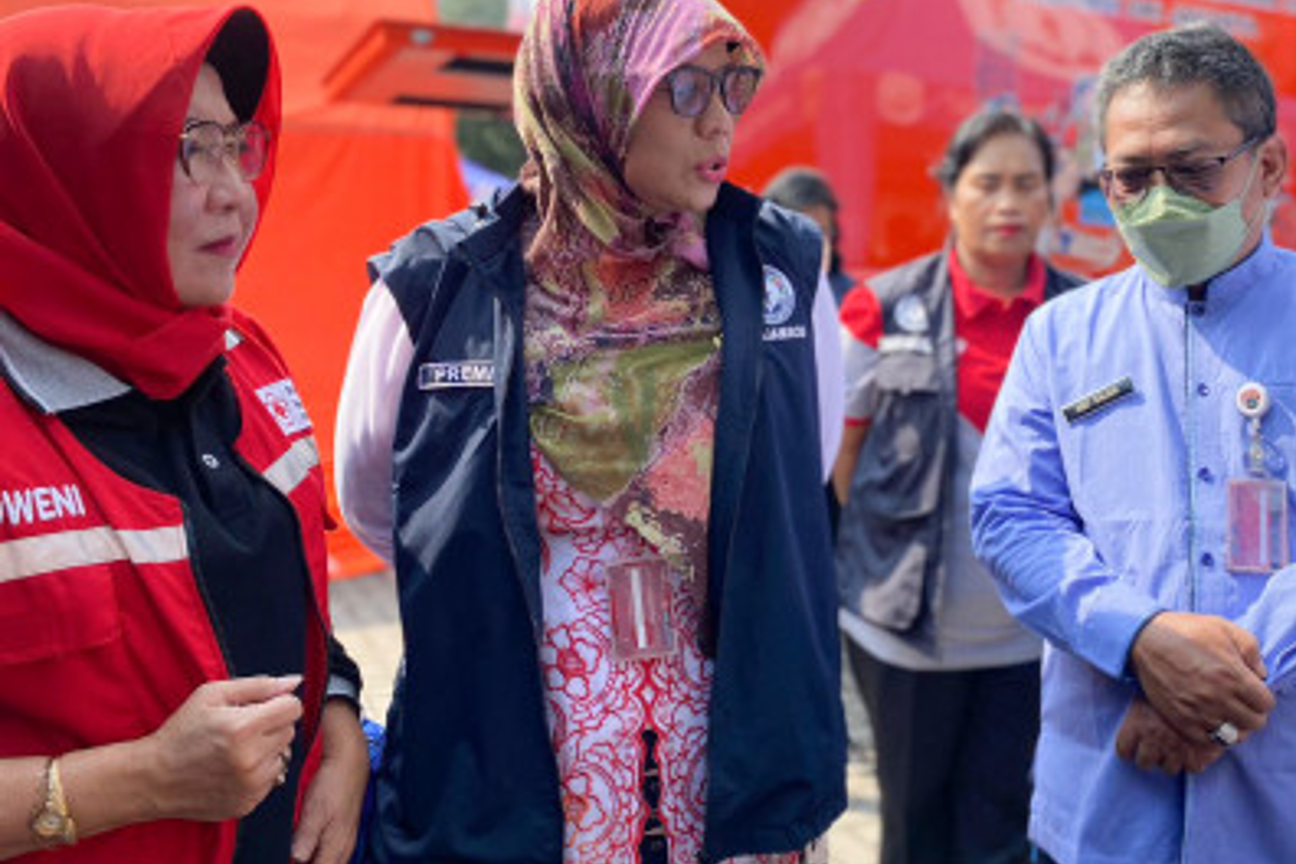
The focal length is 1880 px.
<question>Estimate the distance from the camera to the wristwatch at [54, 810].</question>
<answer>1.19 m</answer>
<question>Report the point-to-point distance between the navy blue vest at [489, 574] and the eyeglasses at [1173, 175].</question>
<answer>0.67 m</answer>
<question>Looking at this photo, what's the depth of the eyeglasses at [1173, 175]?</question>
<answer>1.59 m</answer>
<question>Where along the depth axis is the navy blue vest at [489, 574], counting from the camera?</question>
<answer>1.40 m</answer>
<question>How far are the id card on lanyard at [1258, 499] and the wristwatch at [54, 810] from each other?</question>
<answer>0.94 m</answer>
